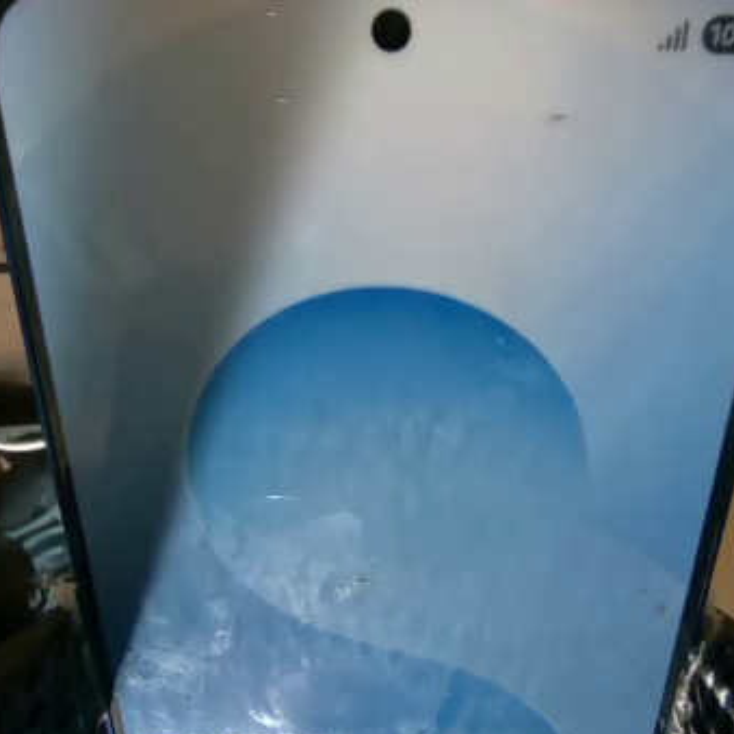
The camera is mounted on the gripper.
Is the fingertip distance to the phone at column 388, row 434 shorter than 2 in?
yes
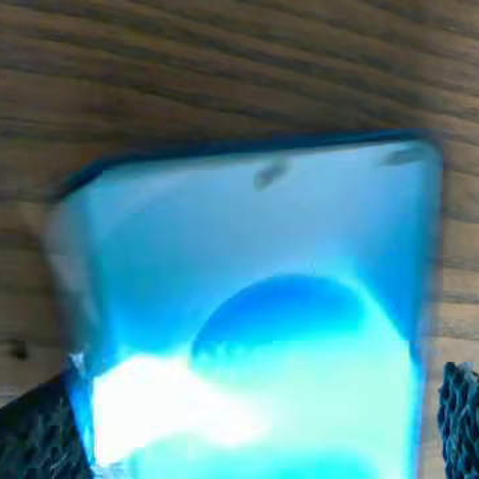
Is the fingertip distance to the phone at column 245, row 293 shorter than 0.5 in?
no
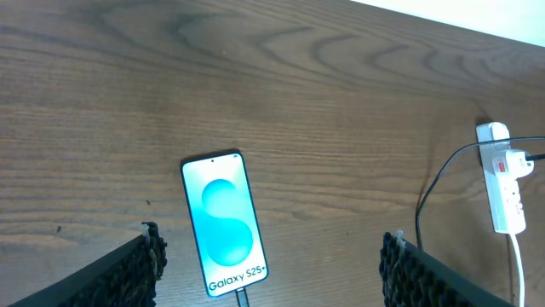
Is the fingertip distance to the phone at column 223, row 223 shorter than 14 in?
yes
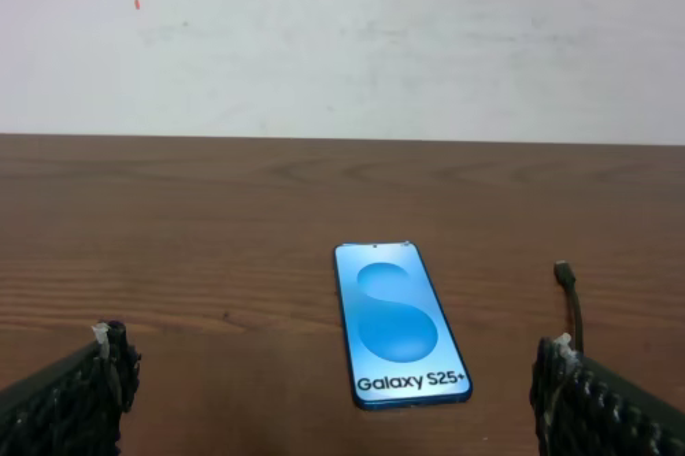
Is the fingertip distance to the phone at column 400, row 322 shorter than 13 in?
yes
